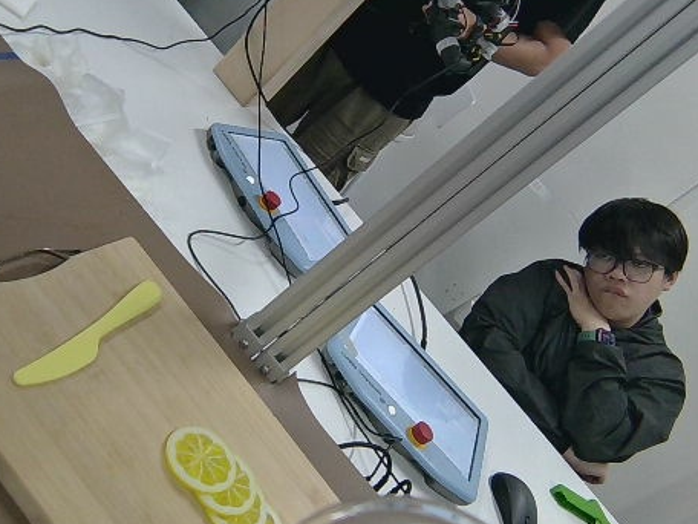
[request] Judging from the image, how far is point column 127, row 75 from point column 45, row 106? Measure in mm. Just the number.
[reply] 398
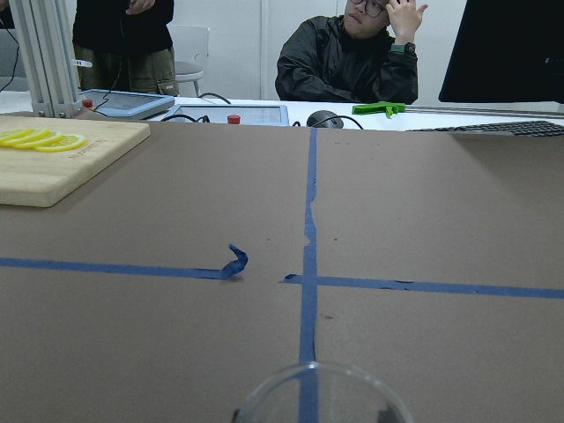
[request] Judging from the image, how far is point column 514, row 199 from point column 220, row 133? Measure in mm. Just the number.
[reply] 389
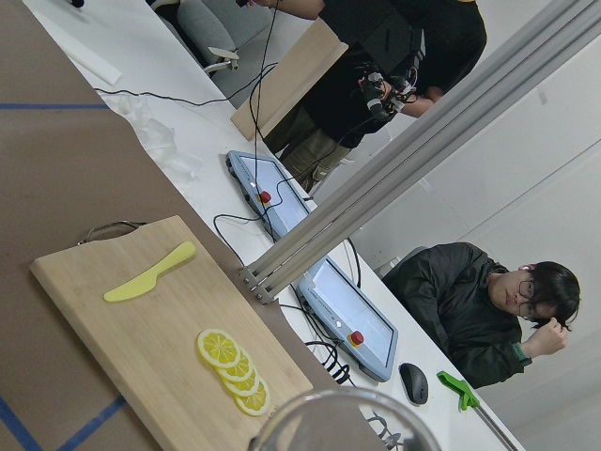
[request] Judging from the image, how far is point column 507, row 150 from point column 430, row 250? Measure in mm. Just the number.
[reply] 1078
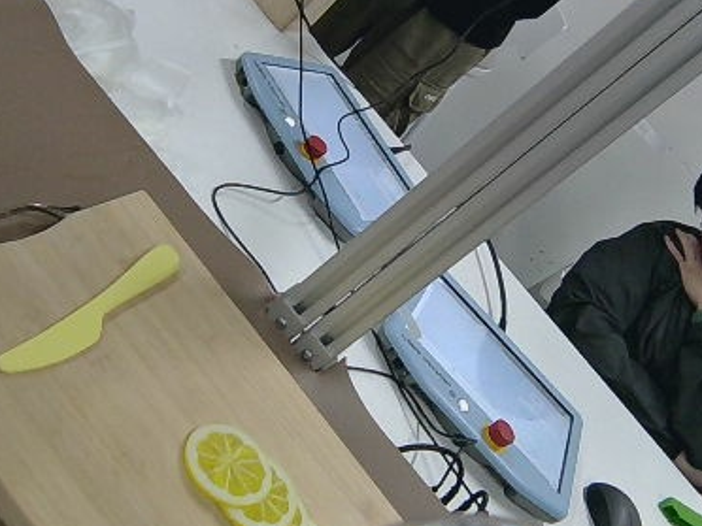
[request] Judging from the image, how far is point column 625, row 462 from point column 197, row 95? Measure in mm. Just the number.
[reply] 778
